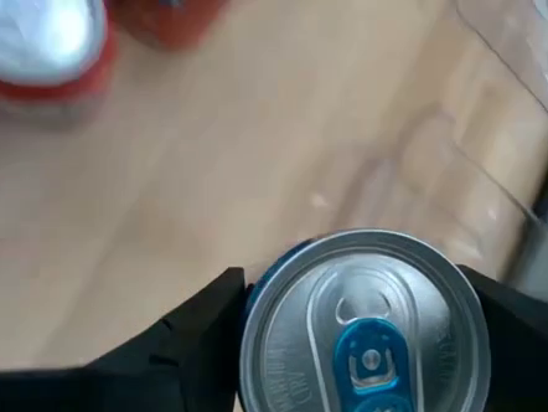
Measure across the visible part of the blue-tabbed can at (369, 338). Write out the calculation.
Actual span ≈ 4.9 cm
Opposite edges: (243, 338), (486, 338)
Span in pixels = 486 − 243 = 243 px
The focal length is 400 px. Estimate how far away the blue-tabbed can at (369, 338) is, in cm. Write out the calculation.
Depth = focal length × actual span / span in pixels = 400 × 4.9 / 243 = 8.1 cm
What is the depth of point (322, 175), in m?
0.345
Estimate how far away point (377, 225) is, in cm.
37.6
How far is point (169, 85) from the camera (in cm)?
28.1
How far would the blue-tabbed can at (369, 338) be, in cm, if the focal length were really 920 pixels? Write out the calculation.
Depth = focal length × actual span / span in pixels = 920 × 4.9 / 243 = 18.6 cm
